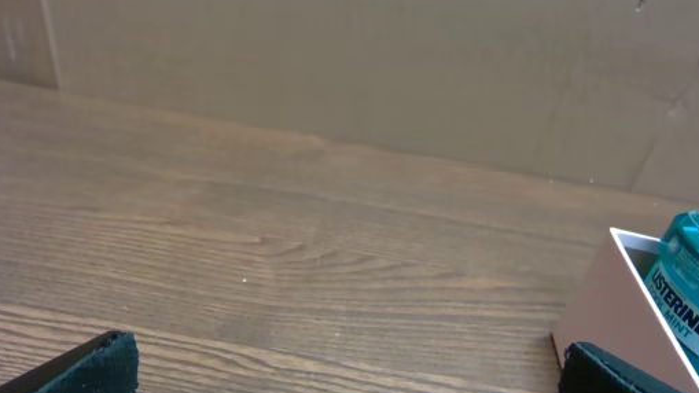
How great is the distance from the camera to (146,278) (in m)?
0.337

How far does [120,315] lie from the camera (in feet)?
0.997

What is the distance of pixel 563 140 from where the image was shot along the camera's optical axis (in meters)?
0.594

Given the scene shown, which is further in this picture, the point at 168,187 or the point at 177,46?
the point at 177,46

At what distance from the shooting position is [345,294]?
357 mm

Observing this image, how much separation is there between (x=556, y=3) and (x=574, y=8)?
0.072 ft

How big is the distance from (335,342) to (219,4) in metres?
0.431

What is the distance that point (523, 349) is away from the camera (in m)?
0.335

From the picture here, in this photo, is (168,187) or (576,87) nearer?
(168,187)

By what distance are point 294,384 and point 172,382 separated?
74 millimetres

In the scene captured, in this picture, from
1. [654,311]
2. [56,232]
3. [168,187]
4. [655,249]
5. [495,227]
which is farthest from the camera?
[495,227]

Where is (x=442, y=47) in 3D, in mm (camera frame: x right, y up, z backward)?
(114, 182, -545)

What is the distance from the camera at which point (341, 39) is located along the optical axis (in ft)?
1.802

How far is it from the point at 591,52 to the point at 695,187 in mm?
259

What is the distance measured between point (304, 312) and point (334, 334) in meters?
0.030

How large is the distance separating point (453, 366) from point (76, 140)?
46.9 cm

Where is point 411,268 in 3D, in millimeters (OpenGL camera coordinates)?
(55, -65, -400)

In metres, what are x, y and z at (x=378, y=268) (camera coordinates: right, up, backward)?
(0.025, -0.063, -0.393)

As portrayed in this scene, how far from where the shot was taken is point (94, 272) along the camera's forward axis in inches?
13.16

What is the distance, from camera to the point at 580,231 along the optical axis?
0.505 m

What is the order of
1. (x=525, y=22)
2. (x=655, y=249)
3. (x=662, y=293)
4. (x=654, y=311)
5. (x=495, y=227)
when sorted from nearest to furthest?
(x=654, y=311)
(x=662, y=293)
(x=655, y=249)
(x=495, y=227)
(x=525, y=22)

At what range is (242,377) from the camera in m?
0.278

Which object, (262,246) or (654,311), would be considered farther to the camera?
(262,246)
